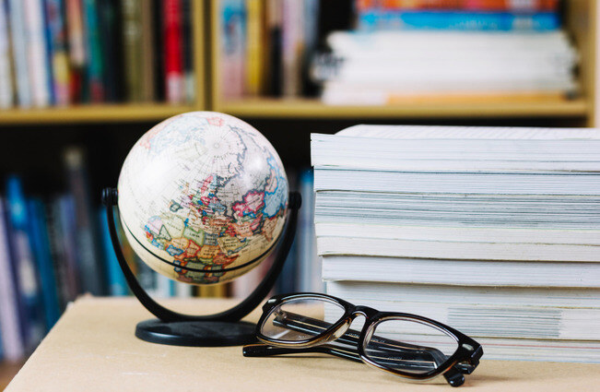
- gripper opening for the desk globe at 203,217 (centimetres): 11.6
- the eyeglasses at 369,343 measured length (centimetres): 13.6
